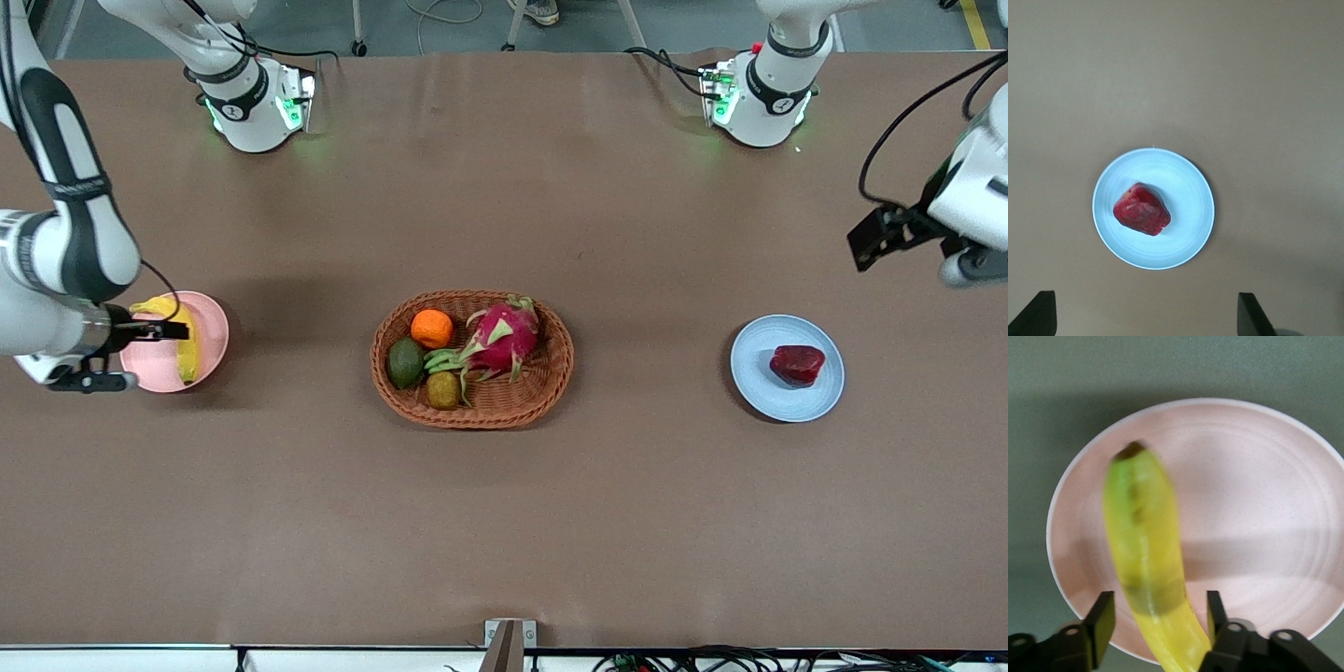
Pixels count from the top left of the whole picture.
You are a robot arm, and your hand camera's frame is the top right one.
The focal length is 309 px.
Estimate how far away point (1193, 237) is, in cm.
50.3
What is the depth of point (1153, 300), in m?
0.546
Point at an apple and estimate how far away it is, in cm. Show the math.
Position in the image: (1142, 210)
Opposite edges: (1123, 194), (1160, 231)
Span in pixels = sqrt((1160 - 1123)^2 + (231 - 194)^2) = 52 px
True span: about 8.0 cm
Depth = focal length * true span / span in pixels = 309 * 8.0 / 52 = 47.5 cm
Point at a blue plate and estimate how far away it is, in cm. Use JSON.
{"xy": [1187, 206], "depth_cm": 50.3}
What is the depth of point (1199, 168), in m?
0.498
